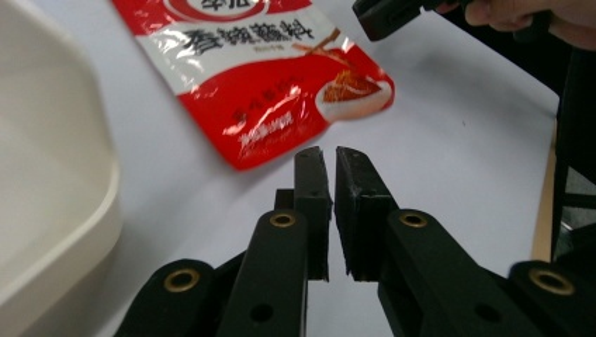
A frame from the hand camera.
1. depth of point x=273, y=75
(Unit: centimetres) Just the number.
20.7
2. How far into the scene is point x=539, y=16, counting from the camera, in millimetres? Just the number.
226
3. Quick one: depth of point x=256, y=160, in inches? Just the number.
7.0
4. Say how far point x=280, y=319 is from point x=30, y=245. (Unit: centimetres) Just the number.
14.1
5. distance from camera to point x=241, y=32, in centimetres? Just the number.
22.6
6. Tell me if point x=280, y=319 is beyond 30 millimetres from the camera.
yes
